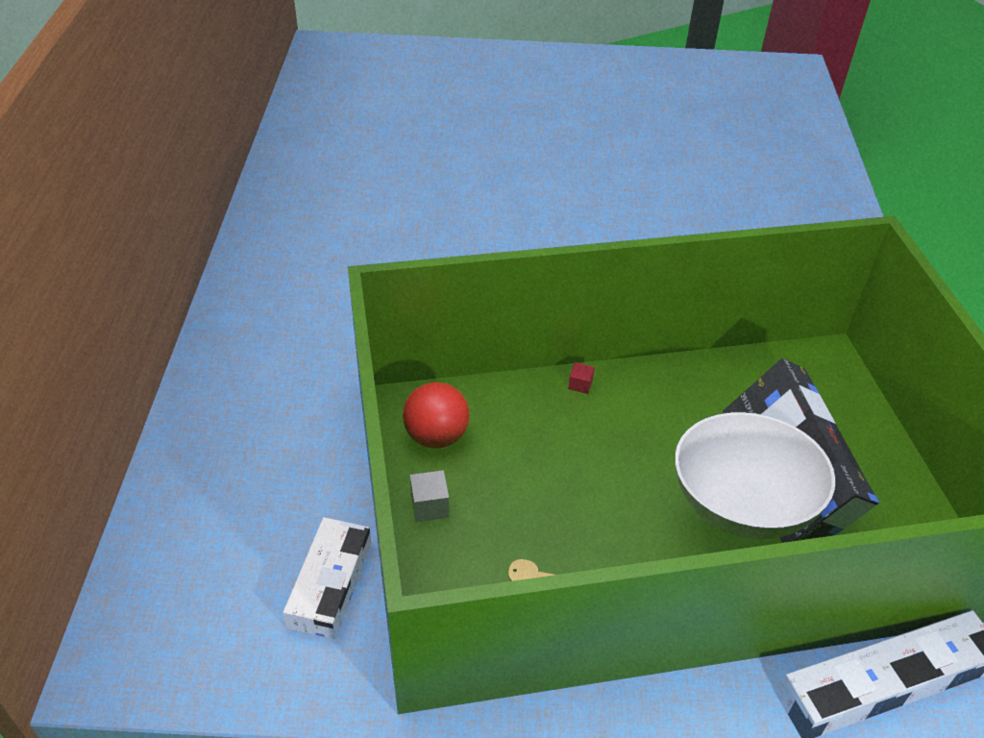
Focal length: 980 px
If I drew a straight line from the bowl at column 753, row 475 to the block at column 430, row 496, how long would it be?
About 0.322 m.
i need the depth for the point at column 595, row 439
About 1.066 m.
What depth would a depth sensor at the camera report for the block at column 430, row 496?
About 0.965 m.
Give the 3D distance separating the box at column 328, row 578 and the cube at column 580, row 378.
About 0.364 m.
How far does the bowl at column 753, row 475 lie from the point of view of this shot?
About 0.978 m.
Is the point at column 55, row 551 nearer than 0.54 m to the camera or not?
No.
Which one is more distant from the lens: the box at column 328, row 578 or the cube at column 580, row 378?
The cube.
